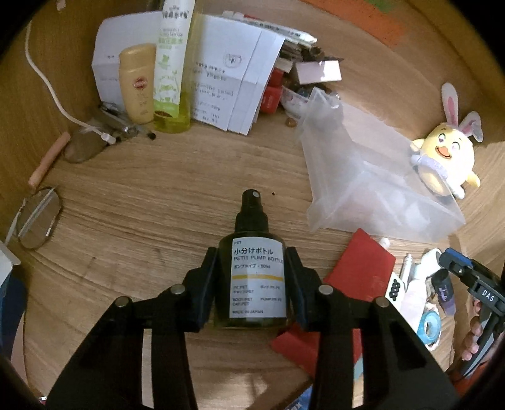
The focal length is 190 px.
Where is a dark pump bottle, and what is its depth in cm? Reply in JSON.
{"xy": [251, 298], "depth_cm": 7.8}
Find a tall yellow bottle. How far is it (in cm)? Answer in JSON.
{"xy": [174, 53], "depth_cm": 13.2}
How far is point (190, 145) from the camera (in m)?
0.198
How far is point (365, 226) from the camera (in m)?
0.171
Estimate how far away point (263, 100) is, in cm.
24.4
